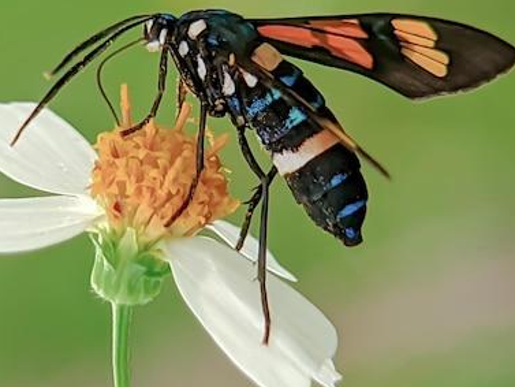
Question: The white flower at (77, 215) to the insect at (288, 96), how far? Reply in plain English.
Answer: It comes to 0.6 inches.

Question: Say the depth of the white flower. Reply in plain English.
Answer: Somewhere near 4.8 inches.

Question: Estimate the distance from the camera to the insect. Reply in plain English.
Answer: The camera is 4.6 inches from the insect.

